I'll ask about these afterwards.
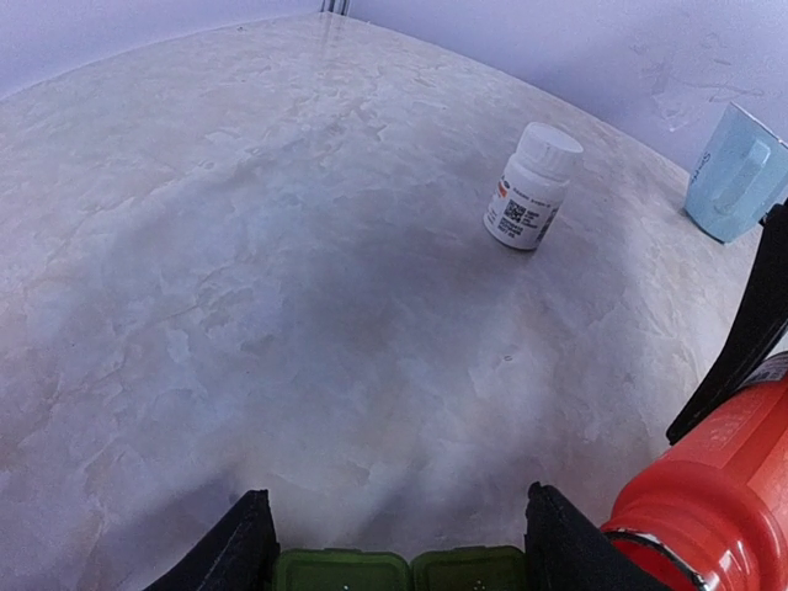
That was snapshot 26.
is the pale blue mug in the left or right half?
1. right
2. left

1. right

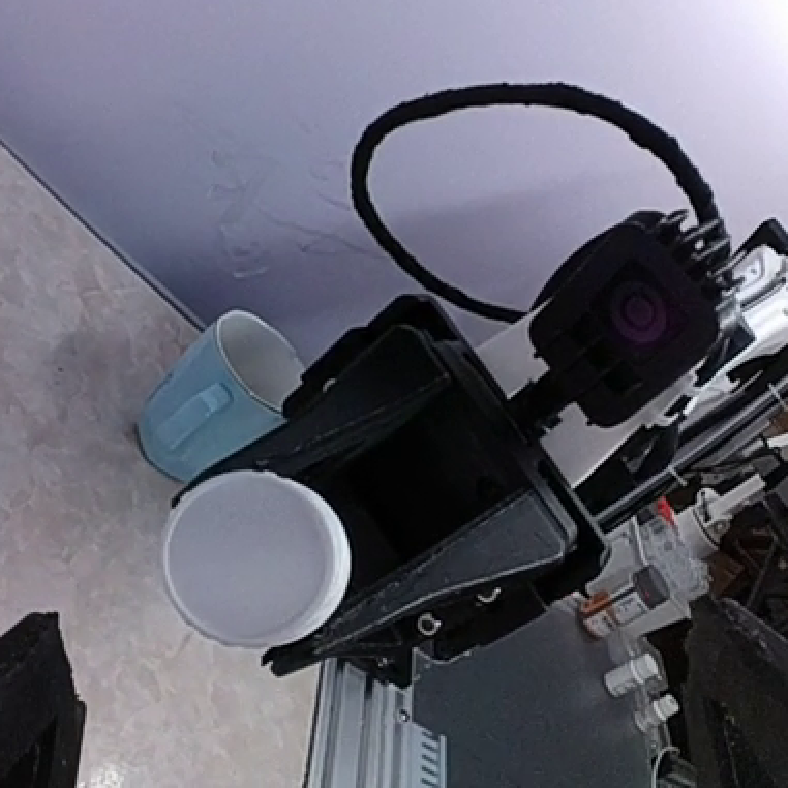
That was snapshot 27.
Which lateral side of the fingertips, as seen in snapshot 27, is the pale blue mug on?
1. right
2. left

2. left

